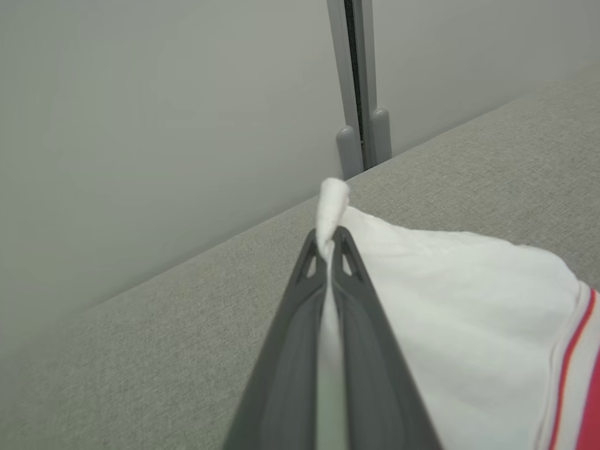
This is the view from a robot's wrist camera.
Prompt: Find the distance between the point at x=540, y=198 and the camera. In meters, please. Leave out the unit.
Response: 0.222

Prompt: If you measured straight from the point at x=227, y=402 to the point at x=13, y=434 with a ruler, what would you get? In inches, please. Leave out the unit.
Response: 6.7

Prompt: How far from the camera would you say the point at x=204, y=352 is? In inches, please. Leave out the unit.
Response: 8.9

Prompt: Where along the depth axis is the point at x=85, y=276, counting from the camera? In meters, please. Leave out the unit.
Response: 0.412

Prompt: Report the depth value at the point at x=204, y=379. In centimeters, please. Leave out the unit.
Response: 21.1

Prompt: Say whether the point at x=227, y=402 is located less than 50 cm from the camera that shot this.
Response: yes

